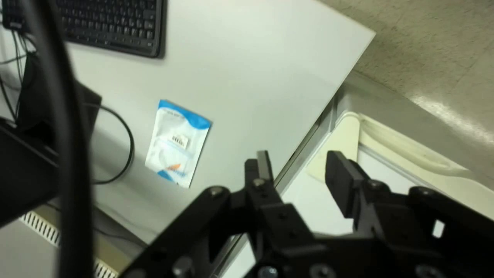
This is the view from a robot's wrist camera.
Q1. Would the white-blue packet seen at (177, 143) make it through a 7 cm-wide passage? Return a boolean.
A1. False

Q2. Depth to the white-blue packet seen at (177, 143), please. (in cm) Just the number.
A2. 55.0

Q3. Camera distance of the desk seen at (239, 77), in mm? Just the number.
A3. 463

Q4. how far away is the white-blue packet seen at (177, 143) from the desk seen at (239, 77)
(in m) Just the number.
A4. 0.186

